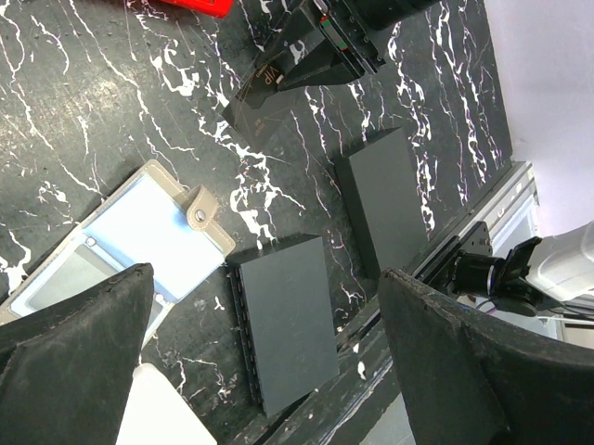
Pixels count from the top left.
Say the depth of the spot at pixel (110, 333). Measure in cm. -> 10.7 cm.
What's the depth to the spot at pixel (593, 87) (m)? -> 0.628 m.
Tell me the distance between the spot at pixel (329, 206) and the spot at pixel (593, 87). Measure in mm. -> 482 mm.
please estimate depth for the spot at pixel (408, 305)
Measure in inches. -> 4.7 in.
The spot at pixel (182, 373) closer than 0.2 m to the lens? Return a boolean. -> False
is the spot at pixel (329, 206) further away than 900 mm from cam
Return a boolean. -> False
